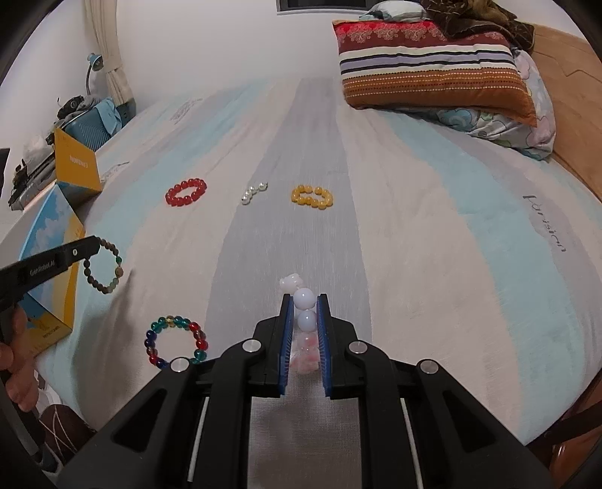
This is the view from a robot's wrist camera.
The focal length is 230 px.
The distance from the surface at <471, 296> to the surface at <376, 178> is 9 in.
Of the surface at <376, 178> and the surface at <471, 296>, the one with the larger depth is the surface at <376, 178>.
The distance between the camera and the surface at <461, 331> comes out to 6 in.
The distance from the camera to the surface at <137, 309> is 8 in.
